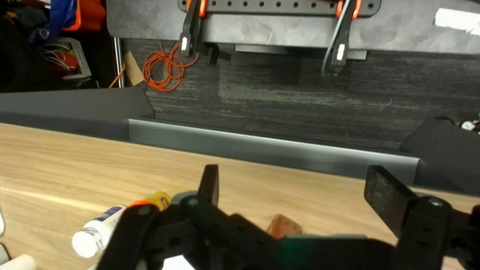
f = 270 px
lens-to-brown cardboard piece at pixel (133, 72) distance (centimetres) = 158.9
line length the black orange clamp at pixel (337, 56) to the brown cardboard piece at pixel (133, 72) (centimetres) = 144.9
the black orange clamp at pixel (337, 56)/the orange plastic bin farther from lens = orange plastic bin
